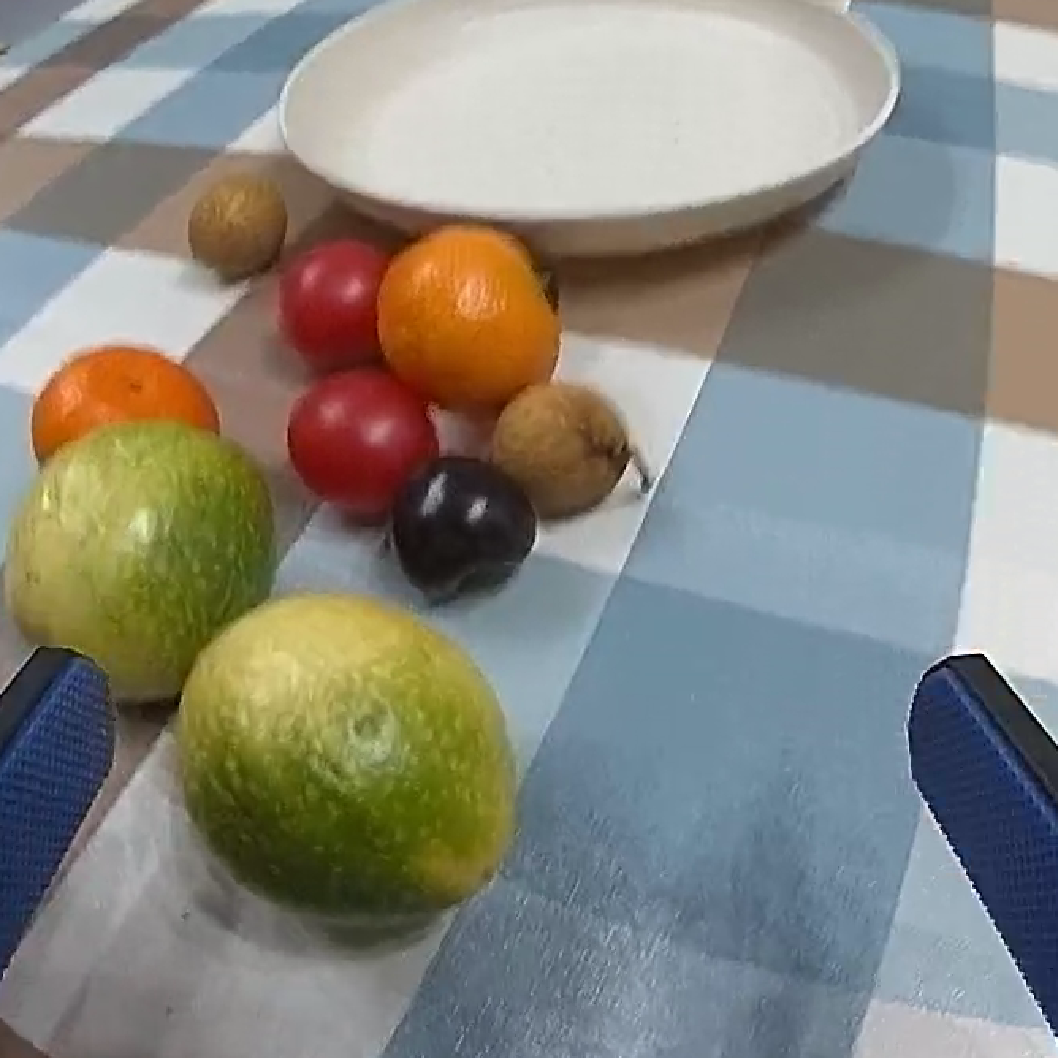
(1) Looking at the picture, what's the actual width of the dark fruit at 460,513?
A) 28 mm
B) 16 mm
Solution: A)
(2) Is the white plate at 591,105 farther from the camera than the dark fruit at 460,513, or is it the other way around?
A) the dark fruit
B) the white plate
Solution: B)
(3) How far is the dark fruit at 460,513 located from the white plate at 591,105?
A) 747 mm
B) 226 mm
C) 1361 mm
D) 411 mm
Solution: B)
